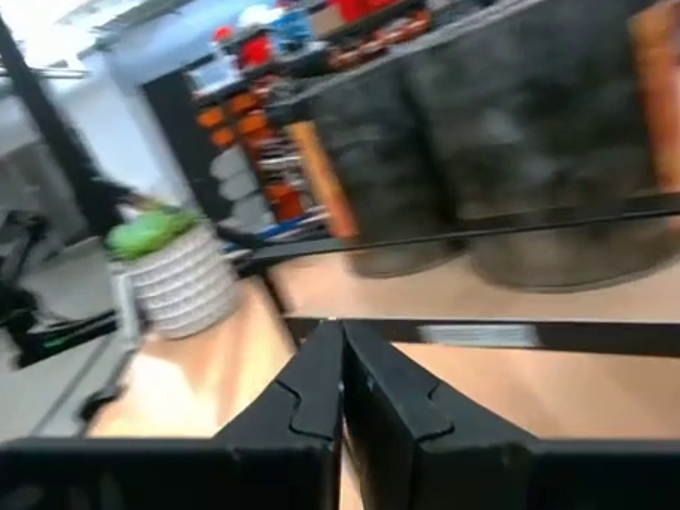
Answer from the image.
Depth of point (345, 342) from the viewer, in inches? ~3.7 inches
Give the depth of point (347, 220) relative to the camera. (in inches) ~9.0 inches
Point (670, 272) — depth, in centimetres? ~15.5 centimetres
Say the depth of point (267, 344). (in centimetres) ~52.0 centimetres
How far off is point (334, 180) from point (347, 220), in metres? ~0.020 metres
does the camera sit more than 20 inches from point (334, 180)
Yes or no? No
